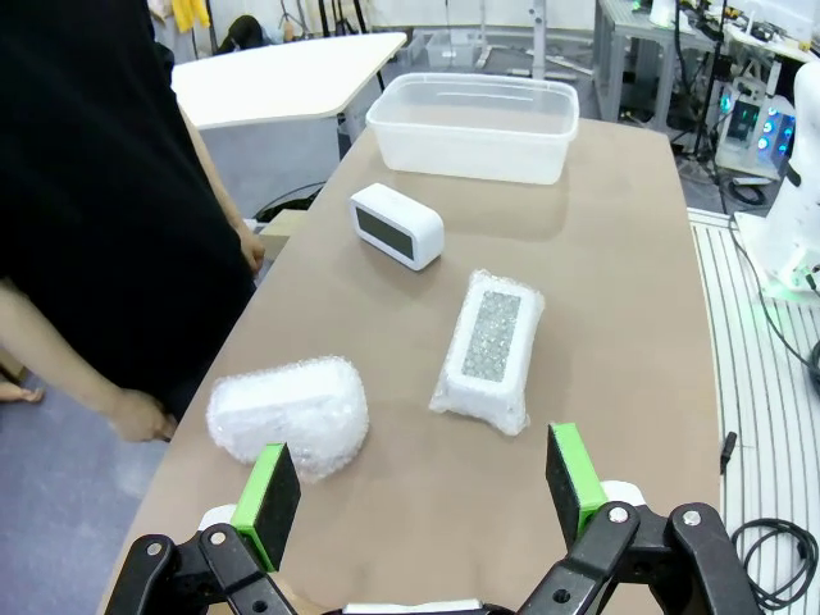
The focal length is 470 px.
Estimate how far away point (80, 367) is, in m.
0.522
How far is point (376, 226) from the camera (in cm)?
60.5
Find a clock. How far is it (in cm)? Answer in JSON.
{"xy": [393, 223], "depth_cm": 57.2}
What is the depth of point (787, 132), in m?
1.815
